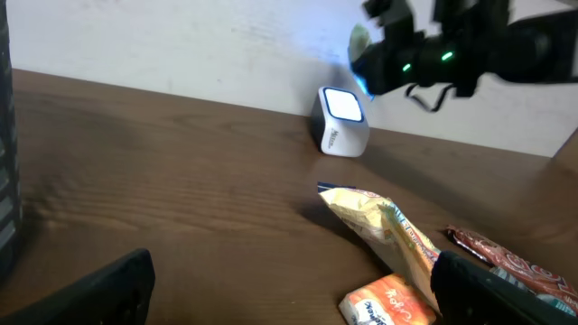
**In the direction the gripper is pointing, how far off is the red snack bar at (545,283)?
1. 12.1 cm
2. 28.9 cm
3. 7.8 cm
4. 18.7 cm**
4

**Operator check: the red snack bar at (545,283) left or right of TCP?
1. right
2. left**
1

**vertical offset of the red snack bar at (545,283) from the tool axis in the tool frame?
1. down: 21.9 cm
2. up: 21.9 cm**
1

